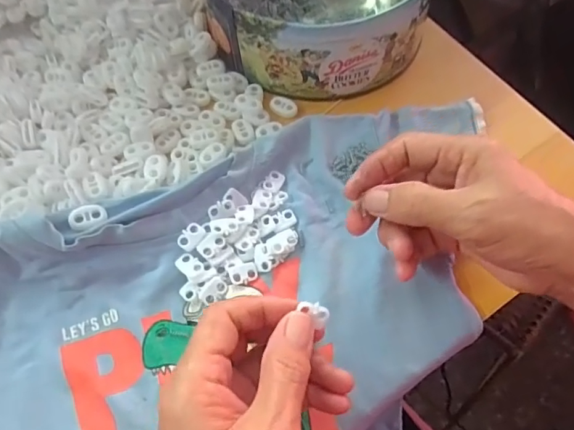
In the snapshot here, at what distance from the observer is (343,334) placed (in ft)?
0.982

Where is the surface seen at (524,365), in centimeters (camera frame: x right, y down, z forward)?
(39.1, 24.7, 78.4)

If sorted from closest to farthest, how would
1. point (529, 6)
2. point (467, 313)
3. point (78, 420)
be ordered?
point (78, 420)
point (467, 313)
point (529, 6)

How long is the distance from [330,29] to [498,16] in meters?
0.737

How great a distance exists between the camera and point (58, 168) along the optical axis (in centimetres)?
32.9

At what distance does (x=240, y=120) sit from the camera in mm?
370

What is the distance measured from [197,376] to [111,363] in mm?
103

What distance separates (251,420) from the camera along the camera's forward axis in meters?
0.201

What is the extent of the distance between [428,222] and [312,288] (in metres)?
0.092

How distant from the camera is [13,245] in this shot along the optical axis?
0.959ft

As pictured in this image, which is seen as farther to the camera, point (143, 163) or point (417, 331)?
point (143, 163)

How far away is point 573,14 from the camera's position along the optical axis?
2.264ft

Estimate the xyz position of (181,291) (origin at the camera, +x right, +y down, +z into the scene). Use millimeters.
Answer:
(-67, 49, 307)

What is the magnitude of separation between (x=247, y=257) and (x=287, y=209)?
44mm

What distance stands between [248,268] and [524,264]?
0.534 ft

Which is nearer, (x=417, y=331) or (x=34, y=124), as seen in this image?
(x=417, y=331)

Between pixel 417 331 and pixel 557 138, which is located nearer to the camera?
pixel 417 331

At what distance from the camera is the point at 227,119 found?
37.0 cm

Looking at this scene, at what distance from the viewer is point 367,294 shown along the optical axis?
30.9 centimetres

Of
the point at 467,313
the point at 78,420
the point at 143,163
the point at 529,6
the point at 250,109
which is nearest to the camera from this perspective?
the point at 78,420

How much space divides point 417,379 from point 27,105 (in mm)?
329

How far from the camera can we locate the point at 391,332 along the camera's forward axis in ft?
0.984

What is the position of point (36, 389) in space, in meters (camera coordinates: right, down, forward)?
(-0.146, 0.102, 0.280)
